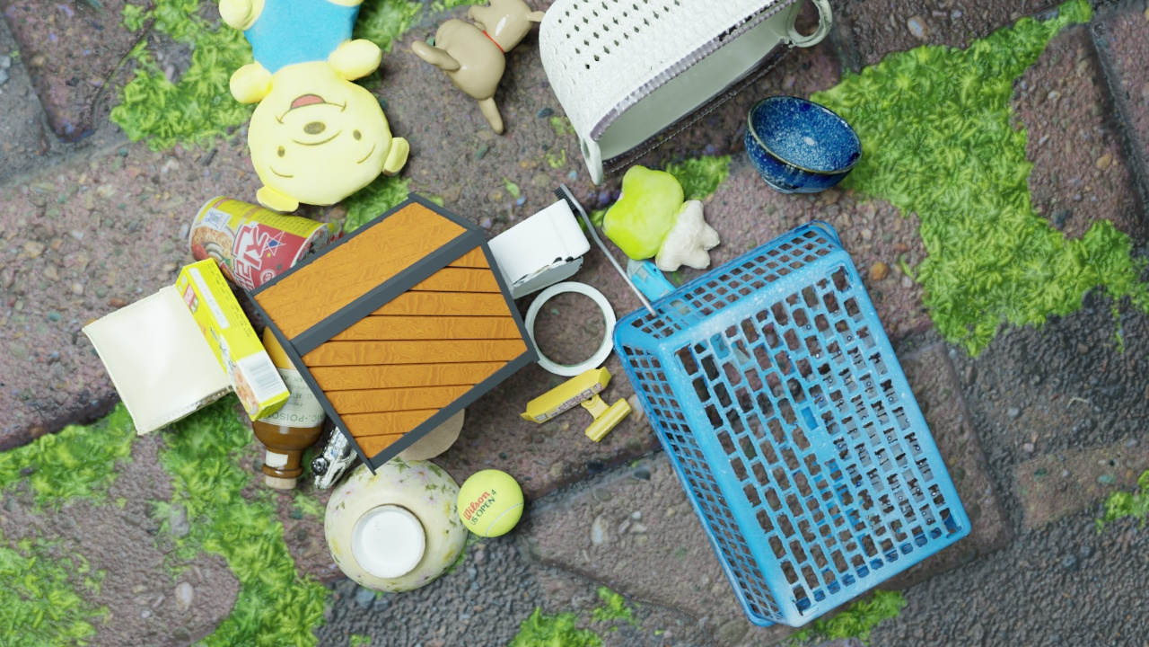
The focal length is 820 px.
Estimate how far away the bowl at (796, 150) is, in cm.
80.8
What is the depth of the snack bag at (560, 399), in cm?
82.9
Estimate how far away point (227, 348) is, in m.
0.729
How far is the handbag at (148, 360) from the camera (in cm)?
78.4
